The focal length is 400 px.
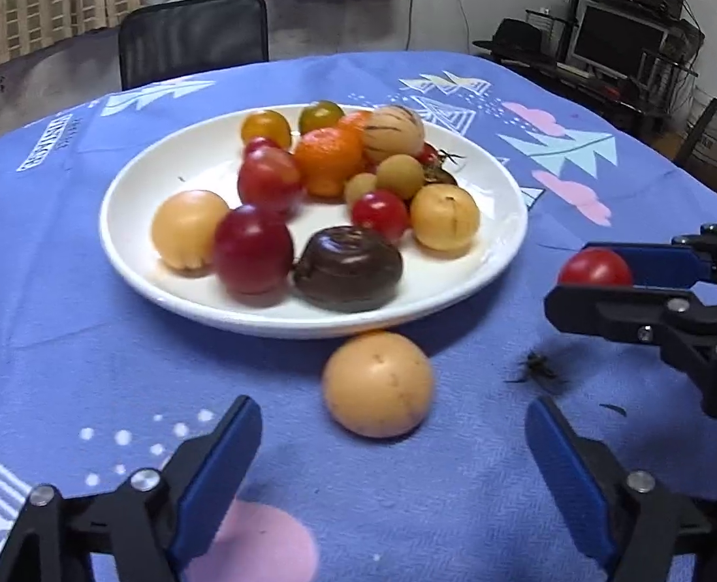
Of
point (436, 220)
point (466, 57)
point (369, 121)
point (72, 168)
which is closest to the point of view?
point (436, 220)

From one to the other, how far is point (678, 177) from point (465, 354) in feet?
1.16

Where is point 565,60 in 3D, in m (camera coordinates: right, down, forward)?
(0.935, -1.080, 1.451)

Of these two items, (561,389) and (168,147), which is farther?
(168,147)

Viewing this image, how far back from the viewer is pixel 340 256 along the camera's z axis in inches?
6.79

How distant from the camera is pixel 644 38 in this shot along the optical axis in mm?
1037

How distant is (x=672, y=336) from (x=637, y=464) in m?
0.08

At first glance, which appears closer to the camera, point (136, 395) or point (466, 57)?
point (136, 395)

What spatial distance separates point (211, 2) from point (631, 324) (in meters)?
1.19

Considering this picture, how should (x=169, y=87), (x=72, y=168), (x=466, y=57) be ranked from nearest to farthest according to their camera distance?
1. (x=72, y=168)
2. (x=169, y=87)
3. (x=466, y=57)

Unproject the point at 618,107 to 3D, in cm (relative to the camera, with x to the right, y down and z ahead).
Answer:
(82.1, -59.9, 99.2)

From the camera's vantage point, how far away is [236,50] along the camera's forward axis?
93.8 centimetres

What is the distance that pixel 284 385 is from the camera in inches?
6.34

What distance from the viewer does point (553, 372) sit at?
169 mm

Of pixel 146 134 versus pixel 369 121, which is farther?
pixel 146 134

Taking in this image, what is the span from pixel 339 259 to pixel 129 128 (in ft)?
1.16

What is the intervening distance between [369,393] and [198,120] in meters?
0.37

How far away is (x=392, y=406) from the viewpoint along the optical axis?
0.434 feet

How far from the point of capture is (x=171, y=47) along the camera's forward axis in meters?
0.86

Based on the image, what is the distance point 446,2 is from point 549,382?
1.62m

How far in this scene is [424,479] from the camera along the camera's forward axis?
0.13m

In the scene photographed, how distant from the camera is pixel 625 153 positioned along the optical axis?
0.35 meters

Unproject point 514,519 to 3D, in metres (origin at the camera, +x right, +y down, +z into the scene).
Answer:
(0.055, 0.084, 0.120)
